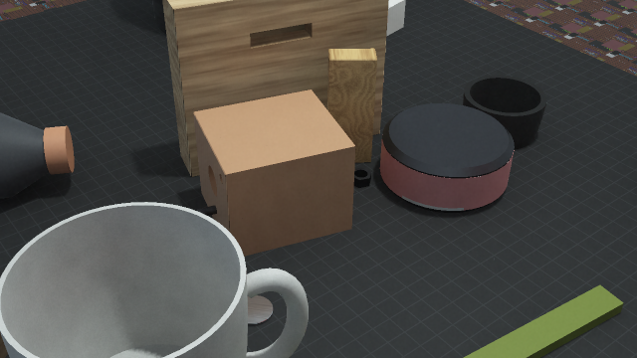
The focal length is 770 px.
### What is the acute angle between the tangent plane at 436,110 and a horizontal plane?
0 deg

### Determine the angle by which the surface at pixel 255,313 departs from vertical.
90 deg

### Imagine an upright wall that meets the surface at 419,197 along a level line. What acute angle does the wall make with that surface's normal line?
90 deg

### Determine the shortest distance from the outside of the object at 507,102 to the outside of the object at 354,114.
0.072 m

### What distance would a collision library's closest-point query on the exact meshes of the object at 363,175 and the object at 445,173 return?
0.006 m

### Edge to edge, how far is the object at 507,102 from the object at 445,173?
0.005 m

